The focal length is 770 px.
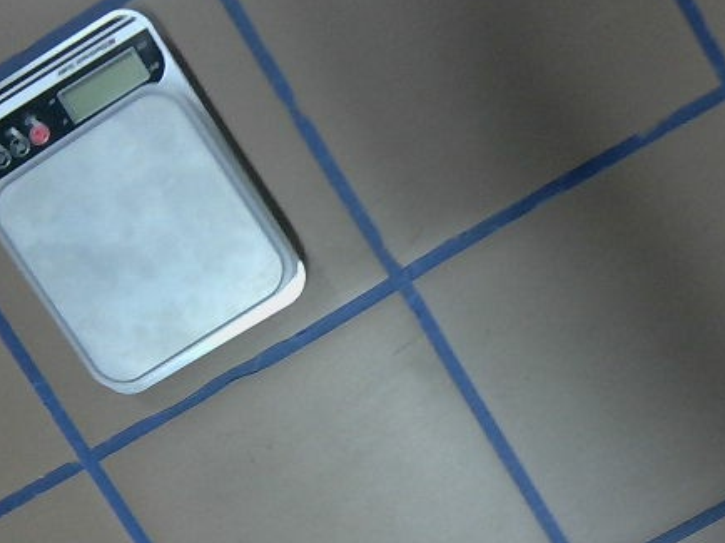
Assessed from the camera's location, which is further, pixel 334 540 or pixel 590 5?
pixel 334 540

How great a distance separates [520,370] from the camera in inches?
19.33

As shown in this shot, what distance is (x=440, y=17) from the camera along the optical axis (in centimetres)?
48.1

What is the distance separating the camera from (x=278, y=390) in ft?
1.659

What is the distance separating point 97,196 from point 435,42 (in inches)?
8.86

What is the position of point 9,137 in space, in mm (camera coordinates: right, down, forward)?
(-215, -81, 492)

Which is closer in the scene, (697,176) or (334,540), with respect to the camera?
(697,176)

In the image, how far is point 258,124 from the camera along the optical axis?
492 millimetres

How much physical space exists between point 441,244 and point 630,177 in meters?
0.125

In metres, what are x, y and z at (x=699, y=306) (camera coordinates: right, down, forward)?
(0.213, 0.022, 0.478)

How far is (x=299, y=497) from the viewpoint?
1.671ft

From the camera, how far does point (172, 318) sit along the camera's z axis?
0.480m

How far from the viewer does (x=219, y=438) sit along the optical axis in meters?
0.512

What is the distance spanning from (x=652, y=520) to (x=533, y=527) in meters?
0.078

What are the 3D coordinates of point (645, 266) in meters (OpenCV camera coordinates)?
(0.179, -0.003, 0.479)

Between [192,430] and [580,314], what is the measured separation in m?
0.263

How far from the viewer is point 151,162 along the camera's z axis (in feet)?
1.554

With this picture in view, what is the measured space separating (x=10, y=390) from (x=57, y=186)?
0.143 m

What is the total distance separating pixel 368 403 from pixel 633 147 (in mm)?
233

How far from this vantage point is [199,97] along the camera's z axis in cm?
49.1
